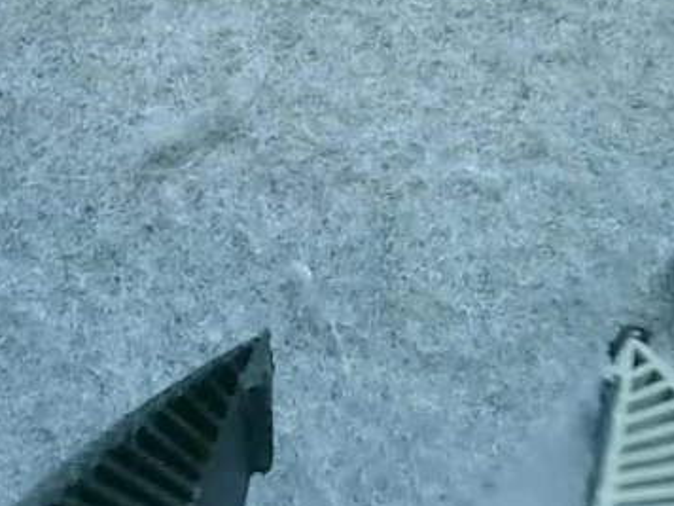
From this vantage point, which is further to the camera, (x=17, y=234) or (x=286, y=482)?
(x=17, y=234)

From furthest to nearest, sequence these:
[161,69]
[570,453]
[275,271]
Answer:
[161,69] > [275,271] > [570,453]

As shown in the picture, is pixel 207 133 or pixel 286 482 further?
pixel 207 133

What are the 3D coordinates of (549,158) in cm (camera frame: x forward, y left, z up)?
(19.7, -4.8, 2.2)

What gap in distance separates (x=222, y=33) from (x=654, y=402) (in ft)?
0.496

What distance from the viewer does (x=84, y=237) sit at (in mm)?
205

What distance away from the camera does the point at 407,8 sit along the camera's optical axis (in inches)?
8.40

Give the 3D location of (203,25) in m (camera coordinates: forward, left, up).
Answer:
(0.220, 0.035, 0.059)

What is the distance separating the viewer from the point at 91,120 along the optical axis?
216mm

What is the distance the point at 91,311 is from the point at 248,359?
0.280 ft

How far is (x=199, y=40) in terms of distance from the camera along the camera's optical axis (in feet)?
0.719

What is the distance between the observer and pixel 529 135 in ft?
0.653

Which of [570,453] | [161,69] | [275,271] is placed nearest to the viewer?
[570,453]

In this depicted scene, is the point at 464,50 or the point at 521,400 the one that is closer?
the point at 521,400

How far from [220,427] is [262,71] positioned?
0.124 metres

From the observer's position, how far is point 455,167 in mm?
199

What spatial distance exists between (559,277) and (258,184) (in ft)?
0.236

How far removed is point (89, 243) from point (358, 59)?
0.262 ft

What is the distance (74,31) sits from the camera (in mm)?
225

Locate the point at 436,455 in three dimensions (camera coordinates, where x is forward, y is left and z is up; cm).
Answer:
(18.0, -2.0, -4.2)

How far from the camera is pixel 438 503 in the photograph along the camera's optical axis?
0.177 meters

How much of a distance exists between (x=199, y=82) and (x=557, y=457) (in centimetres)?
12.2

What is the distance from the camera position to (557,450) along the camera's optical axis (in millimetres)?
177
